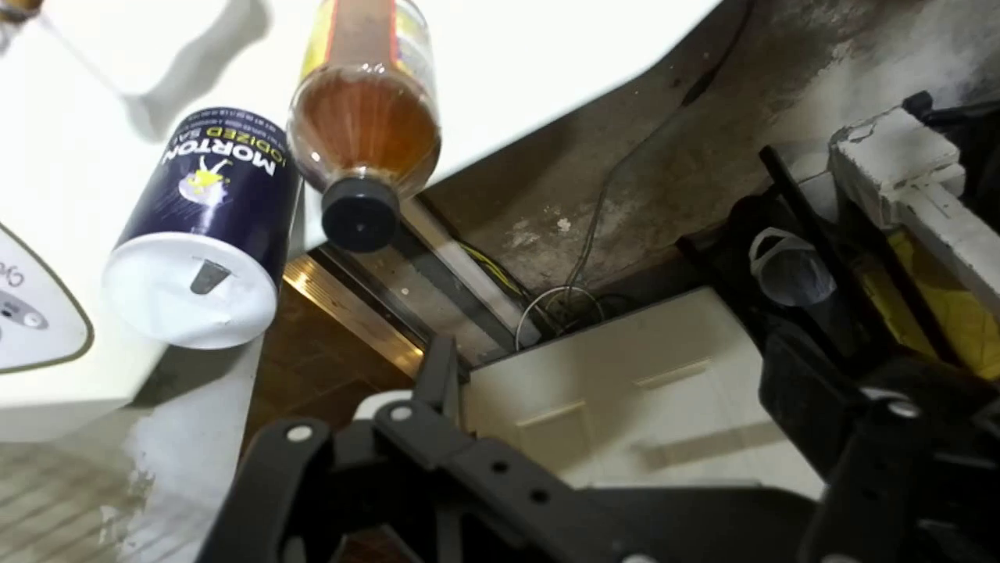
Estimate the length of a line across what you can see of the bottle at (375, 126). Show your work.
Physical size ≈ 6.1 cm
Edge pixels: (287, 126), (439, 126)
Size in the image = 439 − 287 = 152 px
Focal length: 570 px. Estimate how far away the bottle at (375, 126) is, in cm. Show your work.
Depth = focal length × physical size ÷ size in the image = 570 × 6.1 ÷ 152 = 22.9 cm
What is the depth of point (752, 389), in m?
1.35
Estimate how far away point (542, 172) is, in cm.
138.8
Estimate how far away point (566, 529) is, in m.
0.08
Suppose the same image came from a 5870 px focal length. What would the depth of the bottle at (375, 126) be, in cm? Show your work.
Depth = focal length × physical size ÷ size in the image = 5870 × 6.1 ÷ 152 = 235.6 cm
